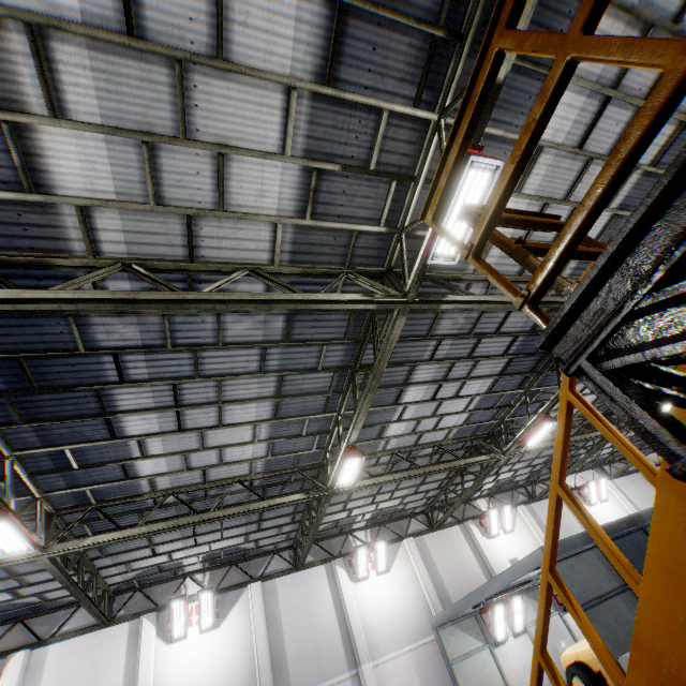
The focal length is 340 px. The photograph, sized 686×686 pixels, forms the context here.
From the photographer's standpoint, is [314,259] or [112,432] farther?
[112,432]

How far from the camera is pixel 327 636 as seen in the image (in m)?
14.4

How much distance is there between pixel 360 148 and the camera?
18.1 feet

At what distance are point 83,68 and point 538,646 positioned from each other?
26.3ft

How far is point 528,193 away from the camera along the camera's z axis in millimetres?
7094

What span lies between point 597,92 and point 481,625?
59.4 ft

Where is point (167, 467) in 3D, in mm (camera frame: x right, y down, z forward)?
(-4894, 3487, 9578)

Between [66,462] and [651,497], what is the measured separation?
33.1 m

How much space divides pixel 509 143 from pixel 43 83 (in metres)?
6.87

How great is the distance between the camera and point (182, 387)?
25.5 feet

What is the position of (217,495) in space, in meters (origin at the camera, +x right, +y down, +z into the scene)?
(-4.16, 5.04, 11.33)

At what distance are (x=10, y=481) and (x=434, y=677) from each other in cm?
1684

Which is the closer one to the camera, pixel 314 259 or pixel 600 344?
pixel 600 344

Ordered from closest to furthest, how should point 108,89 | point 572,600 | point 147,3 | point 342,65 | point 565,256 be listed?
point 565,256
point 572,600
point 147,3
point 108,89
point 342,65

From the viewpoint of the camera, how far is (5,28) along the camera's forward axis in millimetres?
3625

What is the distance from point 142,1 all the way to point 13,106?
6.36 feet

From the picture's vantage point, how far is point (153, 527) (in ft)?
30.9

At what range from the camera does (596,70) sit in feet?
19.1

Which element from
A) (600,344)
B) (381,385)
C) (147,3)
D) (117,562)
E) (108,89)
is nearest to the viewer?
(600,344)

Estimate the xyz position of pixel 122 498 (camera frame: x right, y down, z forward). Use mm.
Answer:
(-6281, 4447, 9781)

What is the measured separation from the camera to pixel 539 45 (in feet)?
5.16

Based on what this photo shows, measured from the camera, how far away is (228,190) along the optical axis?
532 centimetres

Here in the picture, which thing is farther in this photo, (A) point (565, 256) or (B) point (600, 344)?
(A) point (565, 256)
